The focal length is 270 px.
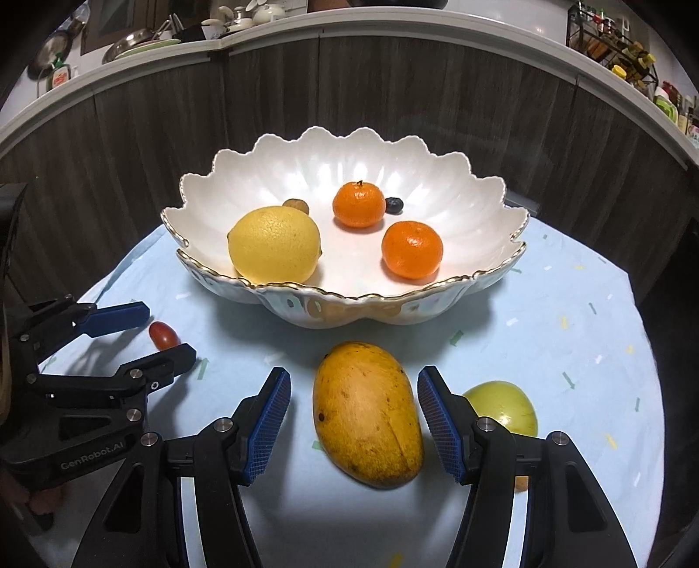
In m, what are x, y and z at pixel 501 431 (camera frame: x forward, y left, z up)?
(0.070, -0.048, -0.042)

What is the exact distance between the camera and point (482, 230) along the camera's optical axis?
203mm

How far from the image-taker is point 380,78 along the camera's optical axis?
1.473ft

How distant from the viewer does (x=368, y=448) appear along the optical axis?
3.88 inches

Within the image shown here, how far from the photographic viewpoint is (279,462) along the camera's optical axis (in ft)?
0.37

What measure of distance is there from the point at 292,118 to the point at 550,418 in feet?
2.67

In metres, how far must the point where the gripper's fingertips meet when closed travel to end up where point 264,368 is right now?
0.06

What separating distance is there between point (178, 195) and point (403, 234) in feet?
2.71

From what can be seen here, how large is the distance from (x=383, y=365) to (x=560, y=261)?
0.27 meters

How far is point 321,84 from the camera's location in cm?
50.8

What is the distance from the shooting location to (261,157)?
0.25 meters

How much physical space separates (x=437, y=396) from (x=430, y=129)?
59.6 cm

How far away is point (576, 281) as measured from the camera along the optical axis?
0.720 ft

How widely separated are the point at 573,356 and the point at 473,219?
0.490 feet

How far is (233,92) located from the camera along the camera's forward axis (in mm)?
599

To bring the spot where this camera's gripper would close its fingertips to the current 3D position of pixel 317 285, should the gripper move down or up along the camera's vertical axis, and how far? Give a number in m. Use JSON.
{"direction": "up", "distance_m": 0.048}

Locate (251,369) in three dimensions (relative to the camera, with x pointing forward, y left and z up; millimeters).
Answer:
(148, 60, -40)

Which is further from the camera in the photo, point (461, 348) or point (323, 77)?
point (323, 77)

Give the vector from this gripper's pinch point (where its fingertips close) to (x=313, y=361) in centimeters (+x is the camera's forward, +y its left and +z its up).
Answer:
(2.6, 2.5, 0.1)

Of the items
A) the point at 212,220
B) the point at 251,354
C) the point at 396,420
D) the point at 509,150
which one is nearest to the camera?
the point at 396,420

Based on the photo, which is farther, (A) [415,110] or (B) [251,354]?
(A) [415,110]

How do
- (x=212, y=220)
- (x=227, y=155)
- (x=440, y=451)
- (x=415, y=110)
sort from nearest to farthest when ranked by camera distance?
(x=440, y=451) < (x=212, y=220) < (x=227, y=155) < (x=415, y=110)

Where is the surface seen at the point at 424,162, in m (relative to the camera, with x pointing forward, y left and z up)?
(0.269, -0.081, 0.158)

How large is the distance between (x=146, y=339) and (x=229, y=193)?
154 mm

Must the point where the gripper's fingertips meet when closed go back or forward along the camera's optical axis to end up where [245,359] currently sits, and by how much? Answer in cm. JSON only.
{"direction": "forward", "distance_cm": 2.3}

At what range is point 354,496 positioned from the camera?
4.09 inches

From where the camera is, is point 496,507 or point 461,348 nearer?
point 496,507
